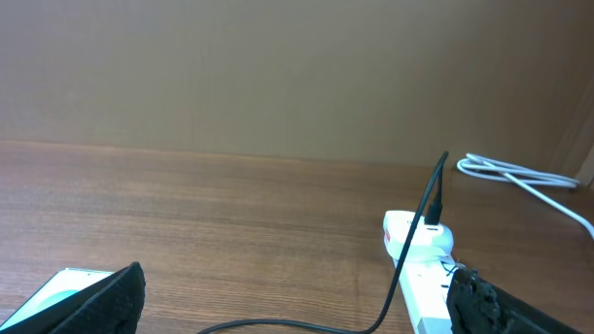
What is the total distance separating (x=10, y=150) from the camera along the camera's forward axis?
1.982ft

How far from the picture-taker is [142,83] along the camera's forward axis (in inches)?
23.23

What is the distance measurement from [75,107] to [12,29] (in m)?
0.156

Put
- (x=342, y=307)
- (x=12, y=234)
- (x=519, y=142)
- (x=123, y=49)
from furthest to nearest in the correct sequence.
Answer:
(x=519, y=142) > (x=123, y=49) > (x=12, y=234) > (x=342, y=307)

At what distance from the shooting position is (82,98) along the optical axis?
0.606m

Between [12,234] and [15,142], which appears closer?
[12,234]

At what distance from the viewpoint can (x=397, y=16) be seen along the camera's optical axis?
52.8cm

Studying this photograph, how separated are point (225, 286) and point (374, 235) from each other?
8.14 inches

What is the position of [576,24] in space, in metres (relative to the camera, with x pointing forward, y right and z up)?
(0.525, 0.468, 0.239)

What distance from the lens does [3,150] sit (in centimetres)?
59.8

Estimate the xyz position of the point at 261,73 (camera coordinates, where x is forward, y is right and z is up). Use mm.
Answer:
(576, -66, 171)

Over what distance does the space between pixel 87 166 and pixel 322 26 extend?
0.481 meters

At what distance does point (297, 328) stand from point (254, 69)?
0.440 m

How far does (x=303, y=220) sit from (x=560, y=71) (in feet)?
1.757

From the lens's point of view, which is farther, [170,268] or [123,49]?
[123,49]

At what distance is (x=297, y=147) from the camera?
637 millimetres

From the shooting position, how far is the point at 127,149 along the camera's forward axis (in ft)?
2.084

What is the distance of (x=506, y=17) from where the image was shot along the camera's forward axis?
1.720ft

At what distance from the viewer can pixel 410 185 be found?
563 millimetres

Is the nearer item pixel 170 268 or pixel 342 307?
pixel 342 307

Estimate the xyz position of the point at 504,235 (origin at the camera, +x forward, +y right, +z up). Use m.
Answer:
(0.441, 0.292, -0.097)

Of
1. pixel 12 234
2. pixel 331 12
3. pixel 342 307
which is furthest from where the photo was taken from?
pixel 331 12
